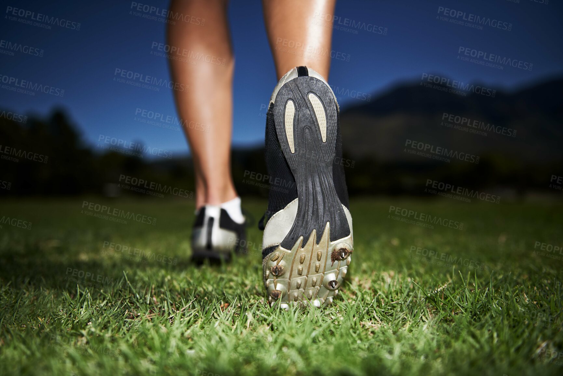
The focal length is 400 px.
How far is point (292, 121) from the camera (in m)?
0.426
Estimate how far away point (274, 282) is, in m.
0.409
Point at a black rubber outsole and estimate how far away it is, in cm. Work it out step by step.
Location: (311, 159)
Edges: (302, 77), (319, 240)
Apparent size = √((319 − 302)² + (240 − 77)²) = 164 px
Real size ≈ 17.5 cm
Depth = focal length × real size ÷ apparent size = 400 × 17.5 ÷ 164 = 42.7 cm
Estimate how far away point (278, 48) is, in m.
0.485
